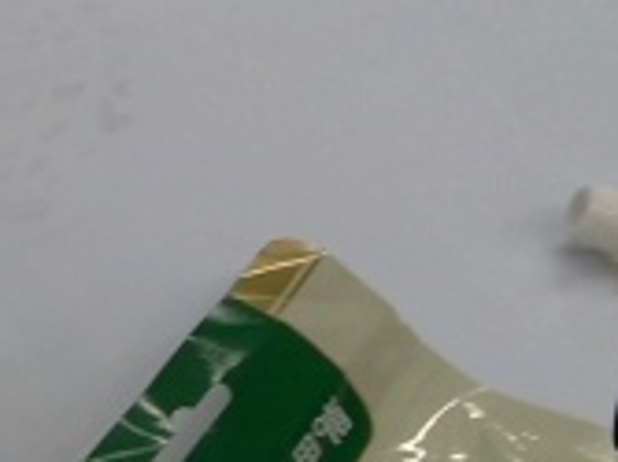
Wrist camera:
Given the spot at x=249, y=212 and the spot at x=553, y=127, return the one closer to the camera.
(a) the spot at x=553, y=127
(b) the spot at x=249, y=212
Answer:
(b) the spot at x=249, y=212
Please report the distance between the lens and the spot at x=375, y=460.
(a) 195 millimetres
(b) 93 millimetres
(c) 45 millimetres
(d) 21 millimetres
Answer:
(a) 195 millimetres
Where along the depth axis is the spot at x=12, y=194, counting from the camera?
(a) 139 millimetres
(b) 261 millimetres
Answer:
(b) 261 millimetres
I'm wondering how far the spot at x=249, y=212 is from the spot at x=42, y=445.
(a) 215 millimetres
(b) 450 millimetres
(c) 103 millimetres
Answer:
(c) 103 millimetres
Depth check: which is nearer the camera, the spot at x=42, y=445 or the spot at x=223, y=282?
(a) the spot at x=42, y=445
(b) the spot at x=223, y=282
Answer:
(a) the spot at x=42, y=445
What's the camera's distance to the spot at x=9, y=367?
(a) 438 millimetres
(b) 47 millimetres
(c) 208 millimetres
(d) 99 millimetres
Answer:
(c) 208 millimetres
